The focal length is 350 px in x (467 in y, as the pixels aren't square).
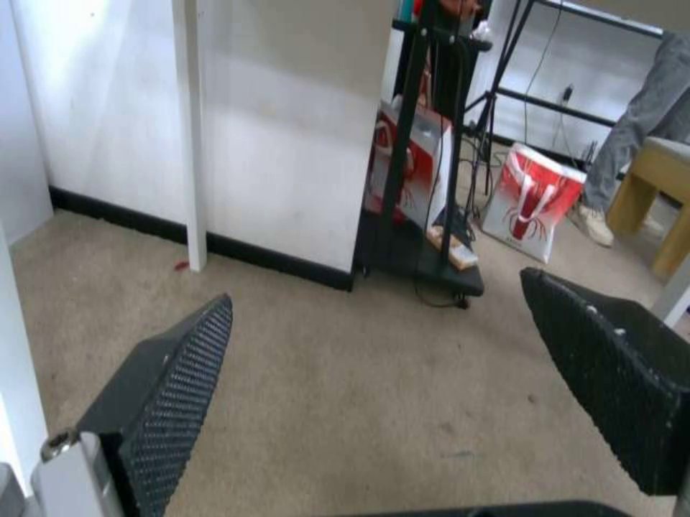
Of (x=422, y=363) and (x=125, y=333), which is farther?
(x=422, y=363)

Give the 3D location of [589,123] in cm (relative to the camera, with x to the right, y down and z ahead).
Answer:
(183.1, -83.0, 263.7)

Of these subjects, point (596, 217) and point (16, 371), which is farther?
point (596, 217)

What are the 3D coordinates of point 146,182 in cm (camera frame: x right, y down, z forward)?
(-56.2, -17.9, 95.8)

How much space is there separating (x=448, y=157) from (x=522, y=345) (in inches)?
18.70

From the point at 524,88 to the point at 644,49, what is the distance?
78.3 centimetres

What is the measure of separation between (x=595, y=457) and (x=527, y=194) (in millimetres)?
821

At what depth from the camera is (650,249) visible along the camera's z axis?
190.2cm

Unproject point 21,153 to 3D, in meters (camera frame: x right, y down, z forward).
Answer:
(-0.832, -0.221, 0.866)

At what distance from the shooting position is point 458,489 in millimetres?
680

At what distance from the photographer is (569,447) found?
81.5 centimetres

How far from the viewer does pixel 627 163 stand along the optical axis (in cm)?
177.3

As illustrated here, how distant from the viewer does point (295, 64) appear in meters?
0.806

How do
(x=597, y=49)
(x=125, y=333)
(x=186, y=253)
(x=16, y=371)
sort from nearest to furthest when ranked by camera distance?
(x=16, y=371), (x=125, y=333), (x=186, y=253), (x=597, y=49)

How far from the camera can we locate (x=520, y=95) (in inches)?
96.09

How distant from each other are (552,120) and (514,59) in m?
0.477

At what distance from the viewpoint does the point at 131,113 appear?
88.4 centimetres

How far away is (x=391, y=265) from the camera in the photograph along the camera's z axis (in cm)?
105.8

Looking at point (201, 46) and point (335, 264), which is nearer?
point (201, 46)

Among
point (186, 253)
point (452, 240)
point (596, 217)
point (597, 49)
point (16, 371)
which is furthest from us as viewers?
point (597, 49)

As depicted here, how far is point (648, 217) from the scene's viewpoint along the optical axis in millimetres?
2177

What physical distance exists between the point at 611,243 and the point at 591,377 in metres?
2.113

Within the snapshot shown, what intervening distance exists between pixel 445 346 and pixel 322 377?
367 mm
